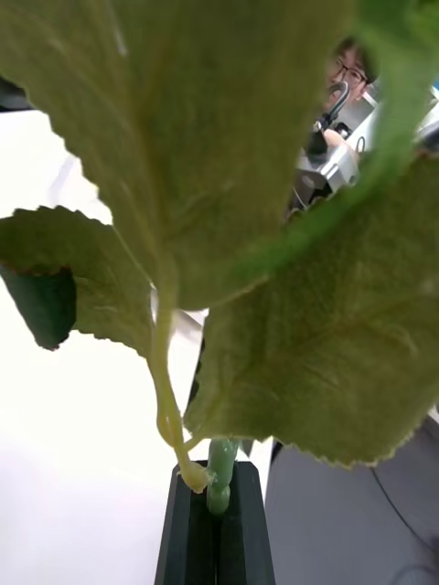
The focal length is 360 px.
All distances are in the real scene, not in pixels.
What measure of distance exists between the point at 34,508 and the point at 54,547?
37 mm

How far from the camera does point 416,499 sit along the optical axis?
7.081 feet

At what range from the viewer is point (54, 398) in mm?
397

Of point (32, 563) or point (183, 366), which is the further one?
point (183, 366)

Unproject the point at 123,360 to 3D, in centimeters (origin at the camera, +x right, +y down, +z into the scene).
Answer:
(-12.8, 9.2, 48.6)

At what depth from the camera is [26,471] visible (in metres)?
0.337

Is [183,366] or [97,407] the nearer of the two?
[97,407]

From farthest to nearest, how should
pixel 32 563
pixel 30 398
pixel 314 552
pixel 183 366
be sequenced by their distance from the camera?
pixel 314 552
pixel 183 366
pixel 30 398
pixel 32 563

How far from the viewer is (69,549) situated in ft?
1.045

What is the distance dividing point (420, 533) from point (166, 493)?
2.259 meters

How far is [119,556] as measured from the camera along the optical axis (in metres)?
0.339

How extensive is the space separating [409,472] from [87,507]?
8.439 ft

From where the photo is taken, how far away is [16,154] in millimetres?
621

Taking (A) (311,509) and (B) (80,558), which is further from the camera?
(A) (311,509)

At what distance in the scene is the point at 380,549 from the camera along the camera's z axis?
171.6 cm

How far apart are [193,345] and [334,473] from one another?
65.47 inches

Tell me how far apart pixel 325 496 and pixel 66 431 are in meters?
1.717

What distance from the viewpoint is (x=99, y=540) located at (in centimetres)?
33.7

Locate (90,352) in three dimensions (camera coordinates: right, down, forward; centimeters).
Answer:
(-16.5, 7.7, 46.3)

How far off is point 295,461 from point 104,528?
1607 mm

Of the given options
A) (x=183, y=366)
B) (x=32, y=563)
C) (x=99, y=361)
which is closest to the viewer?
(x=32, y=563)

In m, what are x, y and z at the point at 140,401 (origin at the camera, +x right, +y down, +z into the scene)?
(-0.100, 0.141, 0.462)

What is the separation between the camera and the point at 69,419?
0.392 m
